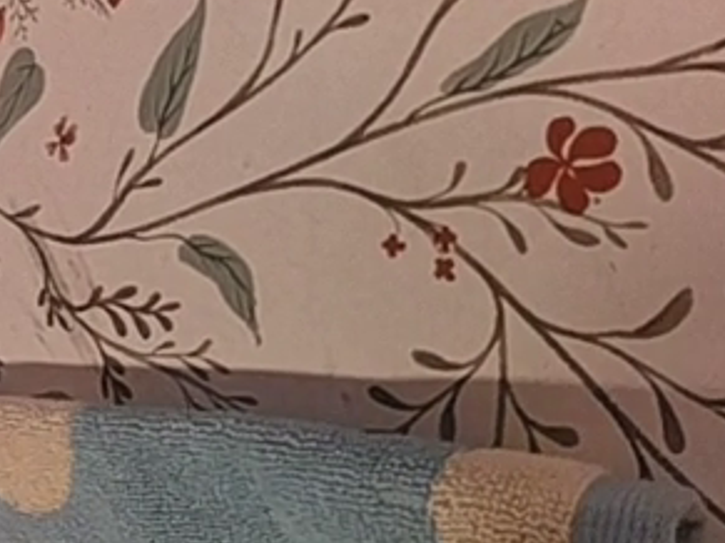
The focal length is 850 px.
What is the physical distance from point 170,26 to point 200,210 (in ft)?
0.138

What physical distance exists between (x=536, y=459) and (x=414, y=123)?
61 millimetres

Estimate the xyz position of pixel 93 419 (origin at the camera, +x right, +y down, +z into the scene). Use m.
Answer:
(-0.057, 0.031, 0.173)

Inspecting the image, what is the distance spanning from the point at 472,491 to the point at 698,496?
35mm

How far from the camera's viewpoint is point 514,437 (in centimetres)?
13.6

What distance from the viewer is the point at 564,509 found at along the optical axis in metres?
0.115

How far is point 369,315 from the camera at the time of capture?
0.495 feet

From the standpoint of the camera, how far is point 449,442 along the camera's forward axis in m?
0.134

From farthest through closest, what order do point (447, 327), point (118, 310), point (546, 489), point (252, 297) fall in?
point (118, 310) → point (252, 297) → point (447, 327) → point (546, 489)

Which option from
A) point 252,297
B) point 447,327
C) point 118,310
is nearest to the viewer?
point 447,327

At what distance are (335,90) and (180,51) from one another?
4.2 centimetres

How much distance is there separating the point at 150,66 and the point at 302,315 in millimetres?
68

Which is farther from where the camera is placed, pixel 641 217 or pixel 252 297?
pixel 252 297

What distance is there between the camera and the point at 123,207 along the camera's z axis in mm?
184

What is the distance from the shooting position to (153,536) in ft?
0.544

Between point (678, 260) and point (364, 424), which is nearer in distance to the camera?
point (678, 260)

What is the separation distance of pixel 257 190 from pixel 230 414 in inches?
1.69

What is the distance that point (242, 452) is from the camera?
151 millimetres

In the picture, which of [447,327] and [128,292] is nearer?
[447,327]

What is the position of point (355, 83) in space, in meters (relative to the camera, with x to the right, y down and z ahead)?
(-0.002, -0.034, 0.153)

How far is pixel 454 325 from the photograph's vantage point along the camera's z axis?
142 millimetres

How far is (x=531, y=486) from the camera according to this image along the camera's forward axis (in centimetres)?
11.9

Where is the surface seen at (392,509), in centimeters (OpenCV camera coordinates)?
(0.4, 3.8, 13.2)
